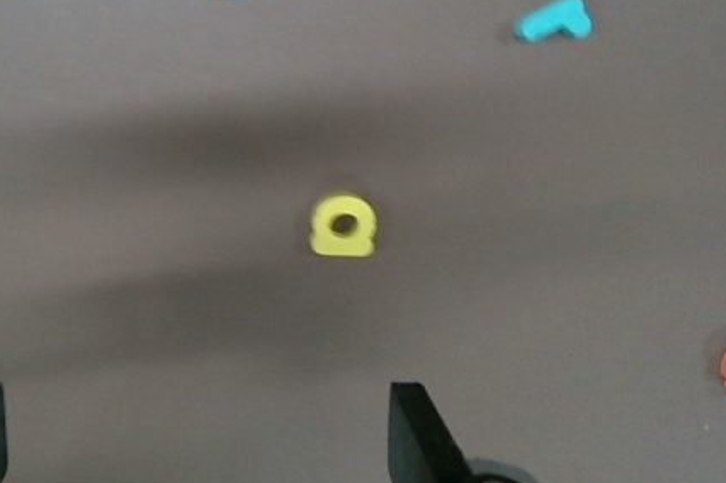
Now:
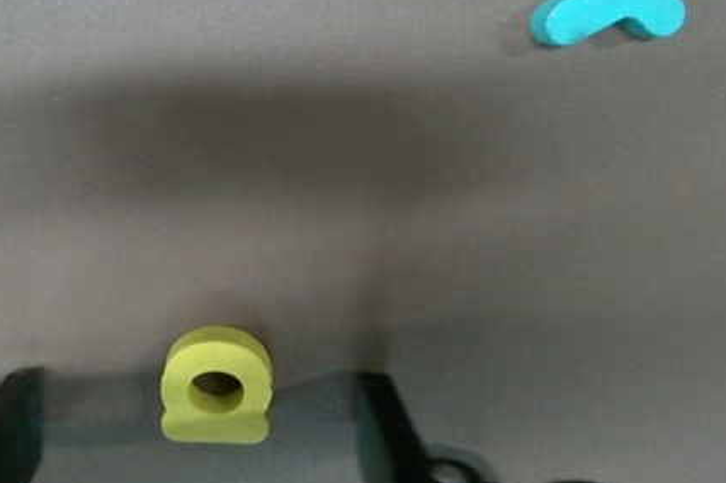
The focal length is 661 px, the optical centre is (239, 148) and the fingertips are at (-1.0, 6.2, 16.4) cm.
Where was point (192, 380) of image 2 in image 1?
[330, 219]
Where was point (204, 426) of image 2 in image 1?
[337, 245]
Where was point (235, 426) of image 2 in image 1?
[355, 245]
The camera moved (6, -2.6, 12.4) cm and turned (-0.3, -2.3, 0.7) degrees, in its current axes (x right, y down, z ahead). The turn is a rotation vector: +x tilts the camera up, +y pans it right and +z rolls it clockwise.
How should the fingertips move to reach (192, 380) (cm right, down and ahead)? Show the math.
Match in image 1: (330, 219)
Lens distortion: small
Without the rotation = (330, 219) rotated by (0.3, 2.3, -0.7) degrees = (358, 215)
Disparity in x = 358 - 192 = 166 px
Pixels from centre = 358 - 239 = 119 px
Depth = (focal length * move right - pixels from centre * move ahead) / disparity = (661 * 6 - 119 * 12.4) / 166 = (3966 - 1475.6) / 166 = 2490.4 / 166 = 15.0 cm
Right of the camera = (x - centre x) * depth / focal length = (192 - 239) * 15.0 / 661 = -1.1 cm
Down from the camera = (y - centre y) * depth / focal length = (380 - 148) * 15.0 / 661 = 5.3 cm
From the fingertips = (right, down, depth) - fingertips = (-1.1, 5.3, 15.0) - (-1.0, 6.2, 16.4) = (-0.1, -0.9, -1.4) cm
Between the fingers? maybe
